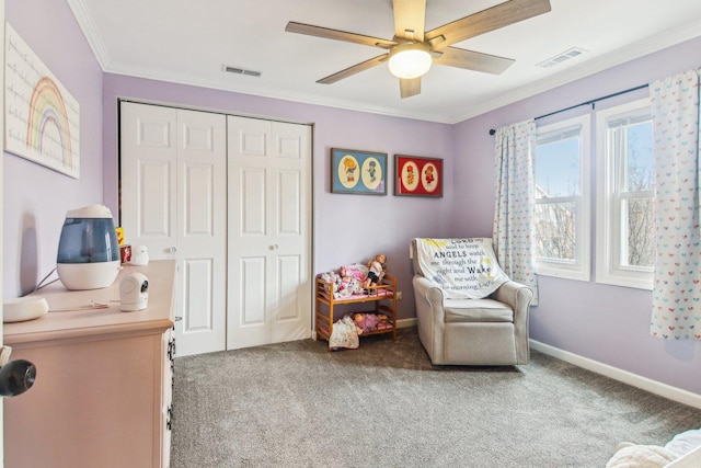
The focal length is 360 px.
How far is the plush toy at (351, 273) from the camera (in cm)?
357.1
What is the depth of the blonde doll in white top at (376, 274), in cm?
357.2
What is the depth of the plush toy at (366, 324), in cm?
346.1
